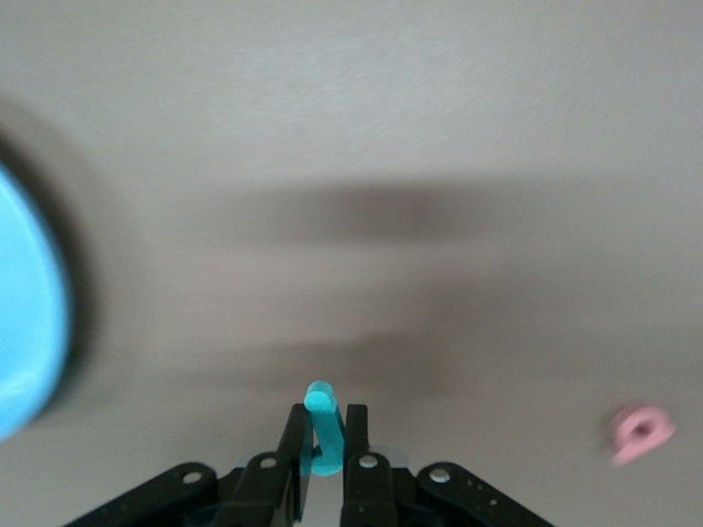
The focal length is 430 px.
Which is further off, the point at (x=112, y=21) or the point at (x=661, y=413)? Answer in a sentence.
Ranking the point at (x=112, y=21) and the point at (x=661, y=413) by depth, the farther comes out as the point at (x=661, y=413).
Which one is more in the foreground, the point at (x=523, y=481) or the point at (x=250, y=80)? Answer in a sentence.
The nearer to the camera, of the point at (x=523, y=481) and the point at (x=250, y=80), is the point at (x=250, y=80).
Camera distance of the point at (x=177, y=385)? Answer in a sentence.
The estimated depth of the point at (x=177, y=385) from the camera is 0.242 meters.
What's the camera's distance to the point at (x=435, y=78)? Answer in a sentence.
The image puts the point at (x=435, y=78) at a depth of 0.192 meters.
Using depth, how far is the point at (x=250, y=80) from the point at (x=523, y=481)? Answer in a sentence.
Going straight from the point at (x=250, y=80) to the point at (x=523, y=481) covers 0.263 meters.
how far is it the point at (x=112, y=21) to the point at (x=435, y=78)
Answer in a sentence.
The direct distance between the point at (x=112, y=21) and the point at (x=435, y=78) works out to 0.150 meters.
